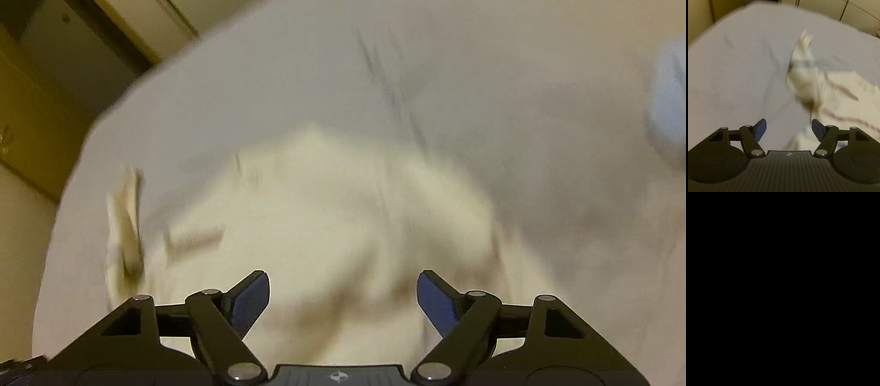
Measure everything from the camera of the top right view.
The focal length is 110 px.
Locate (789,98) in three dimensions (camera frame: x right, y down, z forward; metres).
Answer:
(0.017, 0.006, 0.333)

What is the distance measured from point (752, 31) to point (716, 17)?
4.471 ft

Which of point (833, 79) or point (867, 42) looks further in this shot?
point (867, 42)

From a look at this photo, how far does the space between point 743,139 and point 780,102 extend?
247 mm

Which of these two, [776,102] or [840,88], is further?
[840,88]

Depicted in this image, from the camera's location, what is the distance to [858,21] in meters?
1.103

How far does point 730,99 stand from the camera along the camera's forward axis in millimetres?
306

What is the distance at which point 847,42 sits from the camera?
0.562m

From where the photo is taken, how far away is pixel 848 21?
3.896 feet

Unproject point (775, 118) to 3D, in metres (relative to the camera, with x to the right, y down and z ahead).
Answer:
(-0.024, 0.060, 0.300)

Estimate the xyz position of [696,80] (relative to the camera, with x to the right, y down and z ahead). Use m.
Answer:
(-0.329, -0.057, 0.319)

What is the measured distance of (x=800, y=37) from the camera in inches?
19.01

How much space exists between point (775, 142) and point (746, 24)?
0.596 m

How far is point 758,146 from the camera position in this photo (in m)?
0.069

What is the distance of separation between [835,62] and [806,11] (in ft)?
2.059

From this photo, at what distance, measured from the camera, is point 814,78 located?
0.382 m

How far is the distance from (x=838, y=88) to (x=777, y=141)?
11.31 inches

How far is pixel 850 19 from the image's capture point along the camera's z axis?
1.146 meters

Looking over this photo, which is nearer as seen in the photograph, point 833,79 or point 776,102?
point 776,102

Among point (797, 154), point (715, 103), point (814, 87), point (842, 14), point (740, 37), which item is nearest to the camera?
point (797, 154)

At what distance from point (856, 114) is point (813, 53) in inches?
12.25

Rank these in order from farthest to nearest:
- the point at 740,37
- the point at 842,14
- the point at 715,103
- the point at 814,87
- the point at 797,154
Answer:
the point at 842,14 > the point at 740,37 > the point at 814,87 > the point at 715,103 > the point at 797,154

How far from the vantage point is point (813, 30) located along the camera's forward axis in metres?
0.549
